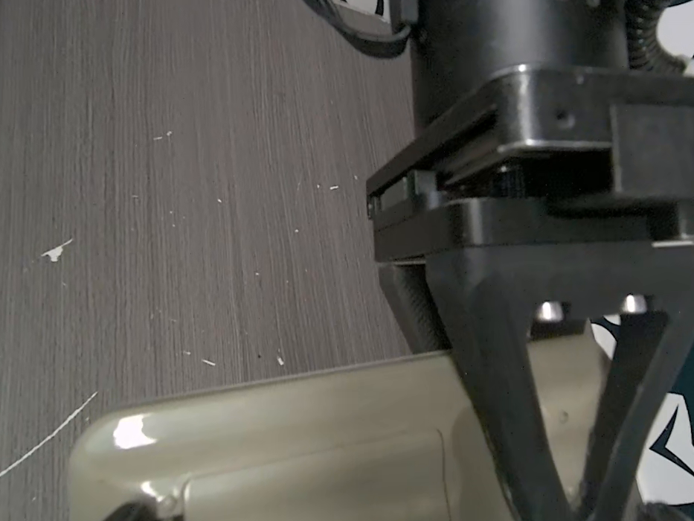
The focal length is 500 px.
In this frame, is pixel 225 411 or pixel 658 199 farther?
pixel 225 411

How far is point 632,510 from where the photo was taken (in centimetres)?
55.7

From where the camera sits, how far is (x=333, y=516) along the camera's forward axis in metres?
0.11

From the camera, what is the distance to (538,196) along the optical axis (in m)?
0.10

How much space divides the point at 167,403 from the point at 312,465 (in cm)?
3.3

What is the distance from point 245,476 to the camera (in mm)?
107

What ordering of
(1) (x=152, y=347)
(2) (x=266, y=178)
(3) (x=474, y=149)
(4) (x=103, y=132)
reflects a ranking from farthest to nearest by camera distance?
1. (2) (x=266, y=178)
2. (4) (x=103, y=132)
3. (1) (x=152, y=347)
4. (3) (x=474, y=149)

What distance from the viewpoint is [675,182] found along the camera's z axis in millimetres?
84

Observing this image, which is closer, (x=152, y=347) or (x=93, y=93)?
(x=152, y=347)

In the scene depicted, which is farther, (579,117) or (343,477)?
(343,477)

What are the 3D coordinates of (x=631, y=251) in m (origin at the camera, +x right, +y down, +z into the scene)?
(0.061, -0.002, 0.101)

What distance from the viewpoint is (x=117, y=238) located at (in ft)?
1.31

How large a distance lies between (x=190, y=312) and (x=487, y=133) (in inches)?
13.86

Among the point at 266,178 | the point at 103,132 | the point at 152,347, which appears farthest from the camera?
the point at 266,178

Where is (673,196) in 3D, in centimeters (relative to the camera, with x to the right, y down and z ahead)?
(5.9, -1.1, 8.4)

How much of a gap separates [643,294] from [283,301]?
364 millimetres

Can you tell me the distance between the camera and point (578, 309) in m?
0.10

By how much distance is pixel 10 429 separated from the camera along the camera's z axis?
33.4cm

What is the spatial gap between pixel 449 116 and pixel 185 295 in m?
0.35

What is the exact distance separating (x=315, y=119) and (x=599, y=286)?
46.5cm

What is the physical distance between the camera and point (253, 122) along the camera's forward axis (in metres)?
0.50

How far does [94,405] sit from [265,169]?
23.0 cm

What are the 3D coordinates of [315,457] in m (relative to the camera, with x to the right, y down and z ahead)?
(-0.006, 0.039, 0.110)
